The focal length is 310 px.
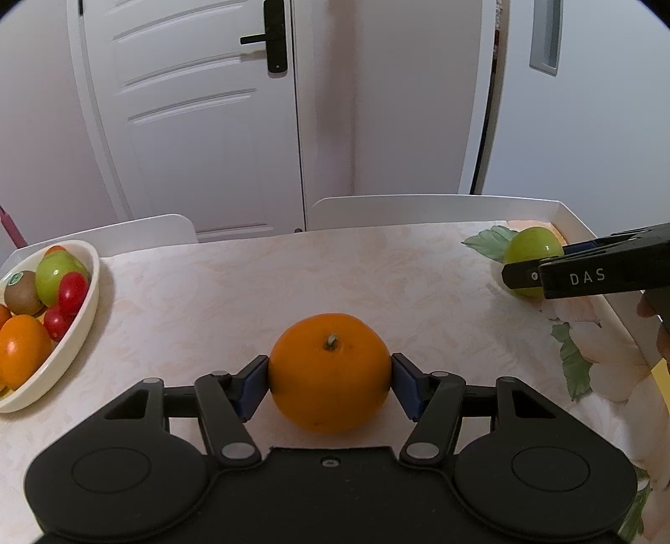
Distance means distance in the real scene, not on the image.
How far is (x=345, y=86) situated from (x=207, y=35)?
1.665 feet

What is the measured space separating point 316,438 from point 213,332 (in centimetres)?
10.1

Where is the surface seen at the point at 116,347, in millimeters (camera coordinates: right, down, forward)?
(-159, 42, 189)

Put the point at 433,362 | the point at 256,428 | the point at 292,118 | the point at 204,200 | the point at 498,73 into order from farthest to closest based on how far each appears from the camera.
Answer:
the point at 204,200 → the point at 292,118 → the point at 498,73 → the point at 433,362 → the point at 256,428

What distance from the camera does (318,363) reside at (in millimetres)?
124

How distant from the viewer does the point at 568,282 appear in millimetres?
128

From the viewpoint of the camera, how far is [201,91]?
2.734 ft

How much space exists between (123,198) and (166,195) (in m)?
0.21

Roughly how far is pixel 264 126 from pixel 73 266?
37.17 inches

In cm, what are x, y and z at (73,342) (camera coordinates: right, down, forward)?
(-18.0, 3.6, 16.1)

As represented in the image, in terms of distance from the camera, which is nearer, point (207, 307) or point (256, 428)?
point (256, 428)

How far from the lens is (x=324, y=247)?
0.26 meters

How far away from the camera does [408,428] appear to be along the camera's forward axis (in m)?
0.15

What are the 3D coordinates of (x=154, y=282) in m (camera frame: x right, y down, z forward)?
(-0.151, -0.006, 0.236)

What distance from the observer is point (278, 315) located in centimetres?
21.1

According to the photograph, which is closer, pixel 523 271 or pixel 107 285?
pixel 523 271

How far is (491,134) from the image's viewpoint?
0.29m

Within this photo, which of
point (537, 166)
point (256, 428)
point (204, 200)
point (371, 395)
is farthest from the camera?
point (204, 200)

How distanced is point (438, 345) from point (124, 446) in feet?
0.59

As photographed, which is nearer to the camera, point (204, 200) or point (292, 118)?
point (292, 118)

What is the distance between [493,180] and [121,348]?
41.7 centimetres

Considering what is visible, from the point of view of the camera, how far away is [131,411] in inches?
3.08

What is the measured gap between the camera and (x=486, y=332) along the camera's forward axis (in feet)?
0.65
